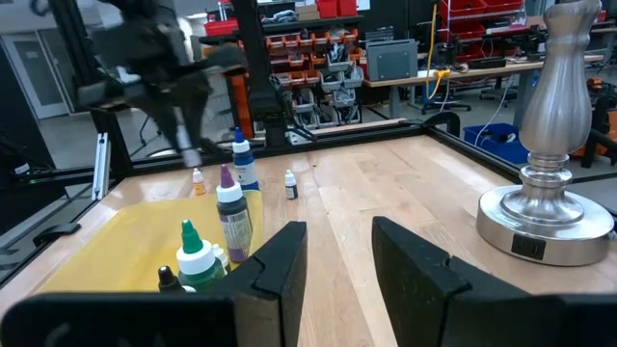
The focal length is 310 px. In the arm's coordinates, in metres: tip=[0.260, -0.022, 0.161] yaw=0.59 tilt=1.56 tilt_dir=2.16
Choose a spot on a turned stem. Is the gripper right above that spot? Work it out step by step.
Turned stem: pixel (564, 88)
Where the gripper would land: below the image
Gap right in the image ≈ 0.233 m
Gap up in the image ≈ 0.206 m
Image right, in the arm's axes = (cos(yaw), sin(yaw)) = (cos(0.59), sin(0.59)) = (0.831, 0.556)
Image up, in the arm's axes = (-sin(yaw), cos(yaw)) = (-0.556, 0.831)
Move = gap right × image right + gap up × image up = 0.233 × (0.831, 0.556) + 0.206 × (-0.556, 0.831) = (0.079, 0.301) m
New position = tip + move = (0.260, -0.022) + (0.079, 0.301) = (0.339, 0.279) m
Distance to move = √(0.079² + 0.301²) = 0.311 m
Lined up (within 0.02 m)? 0.311 ≥ 0.02, so no
